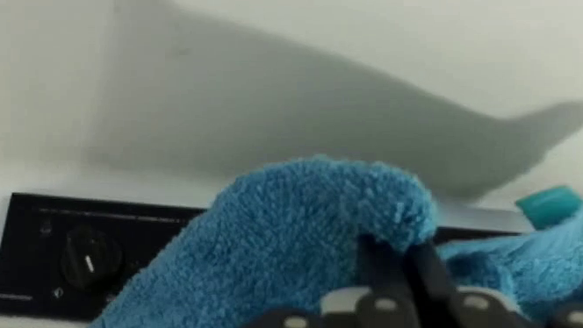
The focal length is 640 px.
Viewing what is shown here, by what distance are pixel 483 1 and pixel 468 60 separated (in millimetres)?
22

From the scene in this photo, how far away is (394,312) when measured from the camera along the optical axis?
0.402 ft

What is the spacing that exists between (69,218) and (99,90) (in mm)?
59

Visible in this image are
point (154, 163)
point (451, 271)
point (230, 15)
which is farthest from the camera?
point (154, 163)

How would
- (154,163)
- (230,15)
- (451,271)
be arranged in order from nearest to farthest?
(451,271)
(230,15)
(154,163)

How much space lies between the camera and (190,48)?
234 millimetres

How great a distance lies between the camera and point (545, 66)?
9.15 inches

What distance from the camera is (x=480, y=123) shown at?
0.820ft

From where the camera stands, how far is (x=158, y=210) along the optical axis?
27.1 centimetres

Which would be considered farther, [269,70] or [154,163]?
[154,163]

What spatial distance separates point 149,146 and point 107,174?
0.026 meters

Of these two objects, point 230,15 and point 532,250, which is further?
point 230,15

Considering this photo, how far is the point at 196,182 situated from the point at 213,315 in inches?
4.57

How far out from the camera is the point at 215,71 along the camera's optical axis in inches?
9.45

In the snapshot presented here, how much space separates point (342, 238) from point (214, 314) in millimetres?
39

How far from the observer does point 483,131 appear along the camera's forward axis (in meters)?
0.252

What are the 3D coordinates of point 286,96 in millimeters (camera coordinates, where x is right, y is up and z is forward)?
(-2, 26, 246)

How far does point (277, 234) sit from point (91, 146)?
132 millimetres

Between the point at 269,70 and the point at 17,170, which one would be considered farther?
the point at 17,170

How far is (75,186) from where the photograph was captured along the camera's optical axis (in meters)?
0.276

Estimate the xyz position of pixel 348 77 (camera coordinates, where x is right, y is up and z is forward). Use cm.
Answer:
(2.1, 3.2, 23.9)

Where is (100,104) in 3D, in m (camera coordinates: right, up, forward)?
(-0.075, 0.023, 0.253)

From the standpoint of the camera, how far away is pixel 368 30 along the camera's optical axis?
226 millimetres
